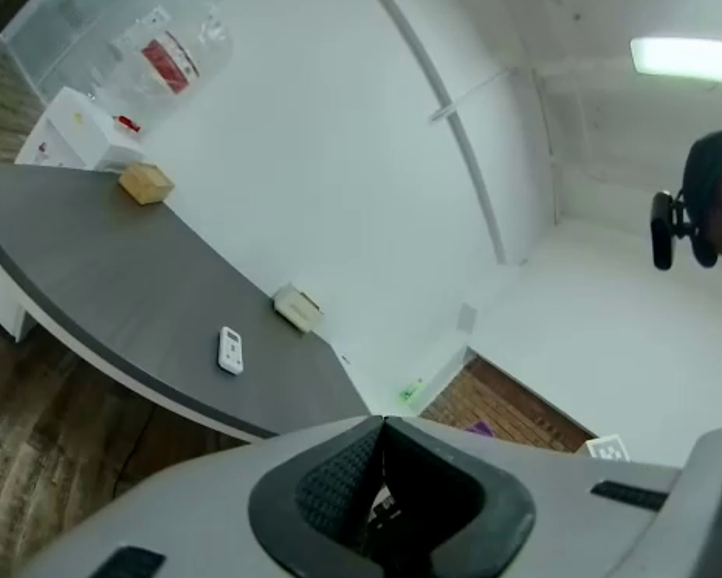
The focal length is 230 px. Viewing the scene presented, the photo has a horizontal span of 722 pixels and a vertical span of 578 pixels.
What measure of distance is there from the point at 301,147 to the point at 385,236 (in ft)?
1.924

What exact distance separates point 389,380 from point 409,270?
0.811 m

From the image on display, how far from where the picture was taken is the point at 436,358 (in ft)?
5.587

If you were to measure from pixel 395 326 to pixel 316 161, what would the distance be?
1.026 meters

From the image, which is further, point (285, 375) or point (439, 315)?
point (439, 315)

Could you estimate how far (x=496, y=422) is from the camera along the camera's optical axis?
1.302 m

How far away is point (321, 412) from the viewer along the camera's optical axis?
562 millimetres

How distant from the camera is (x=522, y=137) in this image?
4.319ft

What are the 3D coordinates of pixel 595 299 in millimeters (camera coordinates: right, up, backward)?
(1693, -53, -1231)

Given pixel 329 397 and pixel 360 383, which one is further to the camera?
pixel 360 383

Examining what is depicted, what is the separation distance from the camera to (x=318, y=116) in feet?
2.922

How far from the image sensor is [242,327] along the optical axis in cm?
60.6

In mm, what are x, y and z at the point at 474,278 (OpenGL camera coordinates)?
(857, 89, -1645)

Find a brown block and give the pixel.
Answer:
(146, 185)

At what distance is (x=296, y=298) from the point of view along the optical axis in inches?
38.27

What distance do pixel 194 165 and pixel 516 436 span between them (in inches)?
88.31

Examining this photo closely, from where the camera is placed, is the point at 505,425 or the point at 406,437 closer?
the point at 406,437

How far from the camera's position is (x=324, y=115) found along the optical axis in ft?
2.948
